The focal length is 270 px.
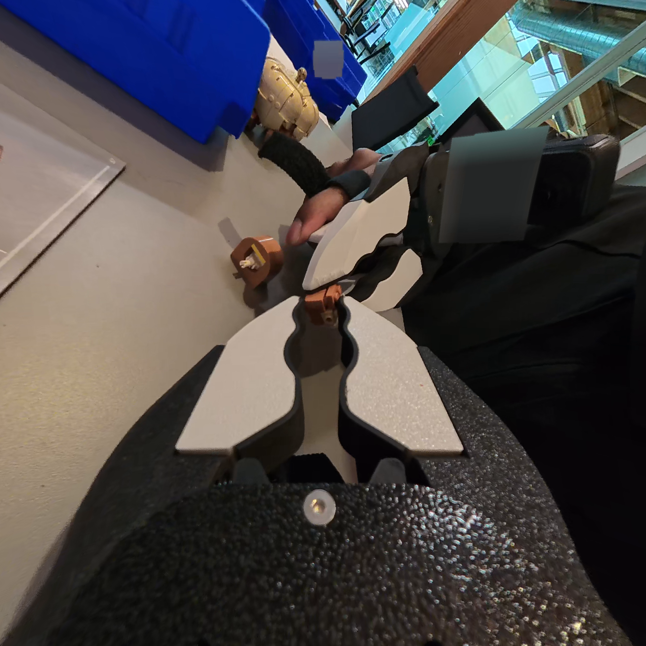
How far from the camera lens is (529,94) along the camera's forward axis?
11.729 feet

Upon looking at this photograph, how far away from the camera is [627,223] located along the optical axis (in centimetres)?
26.5

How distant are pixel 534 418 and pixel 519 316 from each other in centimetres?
10.1

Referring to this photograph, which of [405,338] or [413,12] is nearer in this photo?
[405,338]

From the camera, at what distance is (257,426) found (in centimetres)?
6.7

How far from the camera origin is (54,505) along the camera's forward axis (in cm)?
9.7

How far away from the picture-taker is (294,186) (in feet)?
1.077

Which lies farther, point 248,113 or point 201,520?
point 248,113

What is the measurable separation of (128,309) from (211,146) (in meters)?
0.189

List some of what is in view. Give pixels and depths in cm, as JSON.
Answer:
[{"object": "bigger brown round assembly", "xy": [257, 260], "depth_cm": 19.9}, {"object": "grey table", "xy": [105, 314], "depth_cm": 13.3}, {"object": "tan model", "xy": [286, 98], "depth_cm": 27.5}]

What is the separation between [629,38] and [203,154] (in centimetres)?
360.5

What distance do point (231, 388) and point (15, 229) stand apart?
13.3cm

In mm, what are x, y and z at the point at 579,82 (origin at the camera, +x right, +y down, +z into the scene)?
(2089, -1961, 2207)

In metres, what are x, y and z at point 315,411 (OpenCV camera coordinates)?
(-0.006, 0.065, 0.199)

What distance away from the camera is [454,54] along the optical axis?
1.244 m

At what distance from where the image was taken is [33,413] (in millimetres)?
102

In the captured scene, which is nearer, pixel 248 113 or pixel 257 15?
pixel 257 15

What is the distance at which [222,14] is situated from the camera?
16.7 cm
